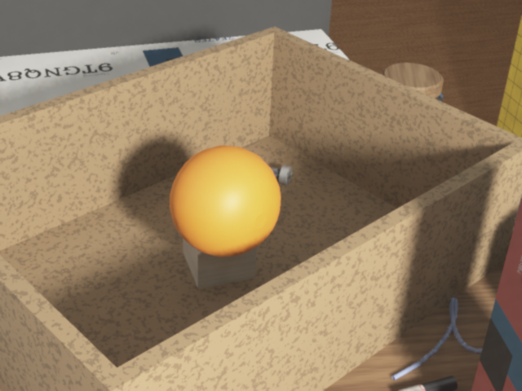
Operator: what depth is pixel (352, 315) at
Answer in a sentence.
Robot: From where the picture was taken, pixel (352, 315) is about 57.1 centimeters away.
Operator: For this photo, is pixel (118, 259) or pixel (259, 144) closer to the camera? Answer in a sentence.
Robot: Between pixel (259, 144) and pixel (118, 259), the nearer to the camera turns out to be pixel (118, 259).
Operator: Please report the distance between the lens and pixel (268, 318). Answer in a sentence.
Robot: The distance from the camera to pixel (268, 318) is 49.8 centimeters.
